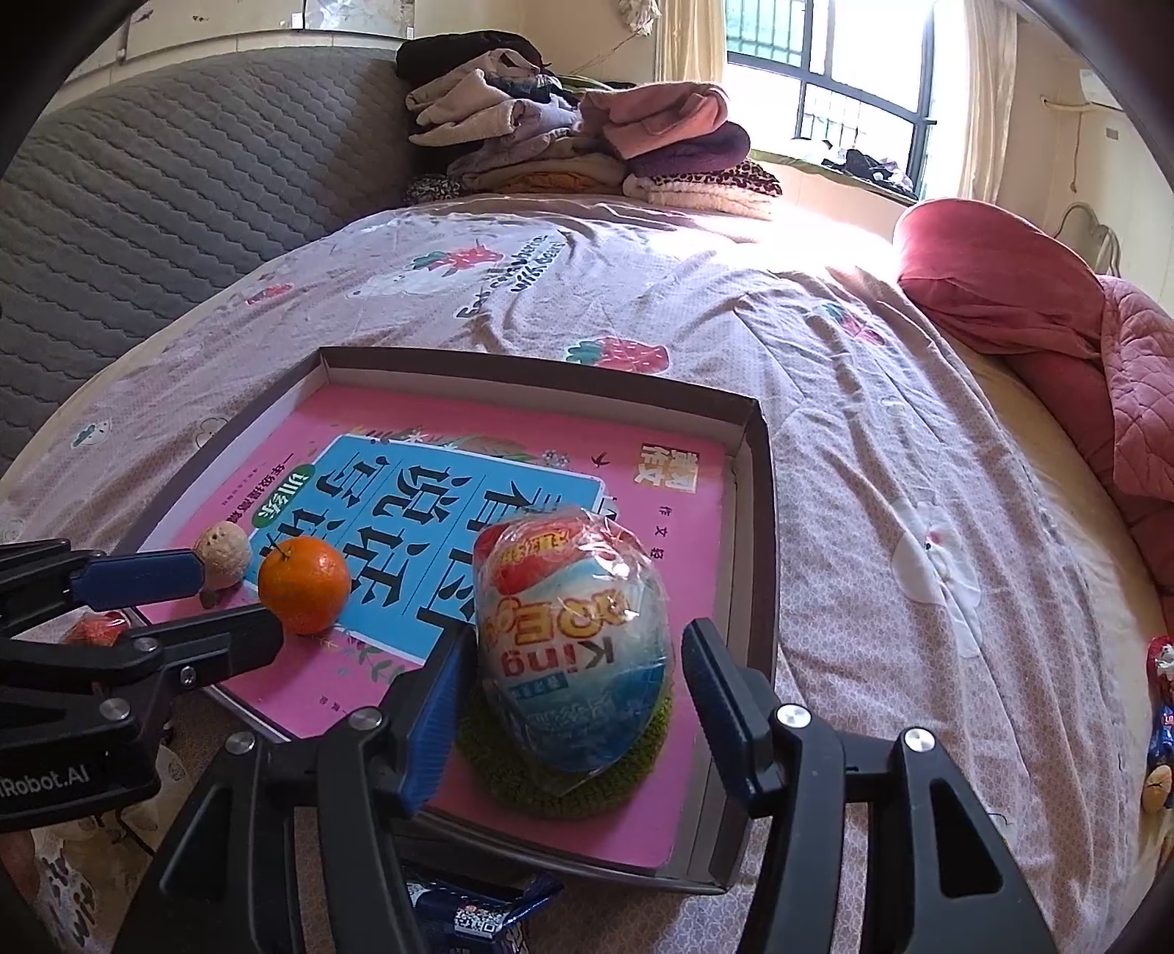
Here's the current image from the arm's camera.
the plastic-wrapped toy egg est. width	4.9 centimetres
